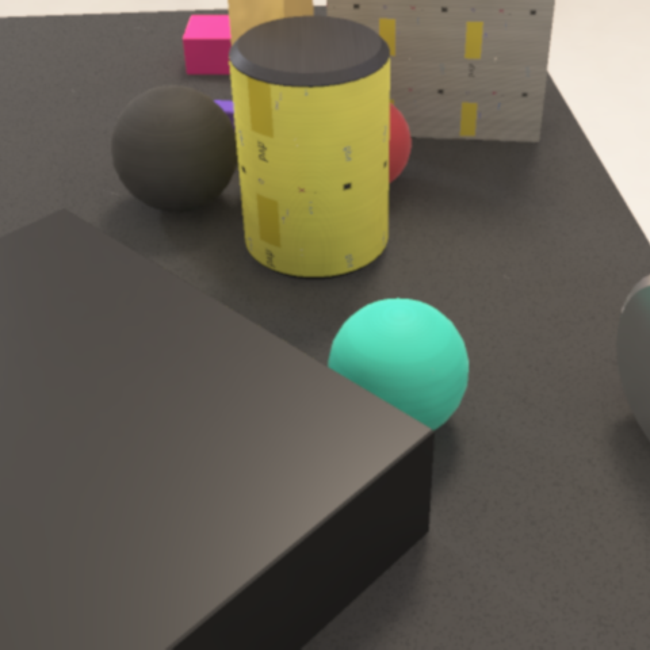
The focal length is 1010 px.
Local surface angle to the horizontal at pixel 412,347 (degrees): 35
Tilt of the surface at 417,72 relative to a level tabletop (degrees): 90
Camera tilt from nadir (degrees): 52
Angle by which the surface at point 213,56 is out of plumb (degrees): 0
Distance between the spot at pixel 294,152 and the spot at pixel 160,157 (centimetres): 8.9
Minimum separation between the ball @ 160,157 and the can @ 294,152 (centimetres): 1.6
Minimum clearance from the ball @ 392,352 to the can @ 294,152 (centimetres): 7.5
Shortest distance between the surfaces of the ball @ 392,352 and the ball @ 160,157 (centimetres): 14.8
